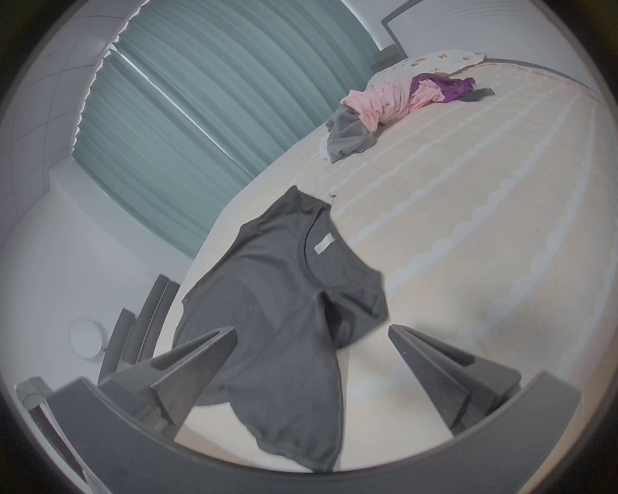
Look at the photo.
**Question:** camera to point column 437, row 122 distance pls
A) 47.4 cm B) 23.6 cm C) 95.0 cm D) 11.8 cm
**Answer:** B) 23.6 cm

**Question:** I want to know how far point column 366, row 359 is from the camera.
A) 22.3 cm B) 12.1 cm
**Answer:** B) 12.1 cm

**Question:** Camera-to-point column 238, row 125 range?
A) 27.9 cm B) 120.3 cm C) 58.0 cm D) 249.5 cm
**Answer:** B) 120.3 cm

